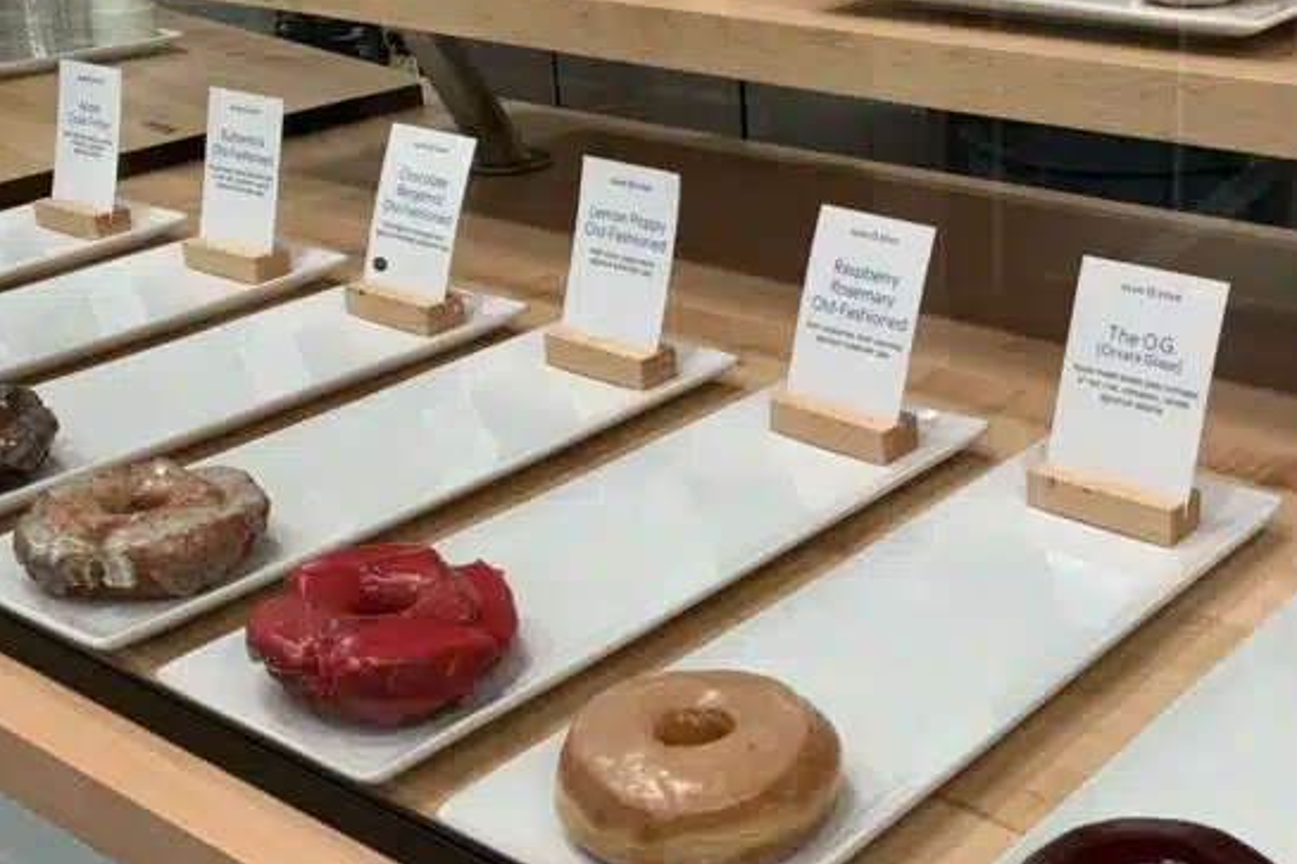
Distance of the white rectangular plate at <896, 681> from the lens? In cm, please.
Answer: 89.0 cm
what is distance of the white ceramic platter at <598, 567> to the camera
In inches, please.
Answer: 38.6 in
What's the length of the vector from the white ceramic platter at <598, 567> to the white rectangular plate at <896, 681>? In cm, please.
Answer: 14.6 cm
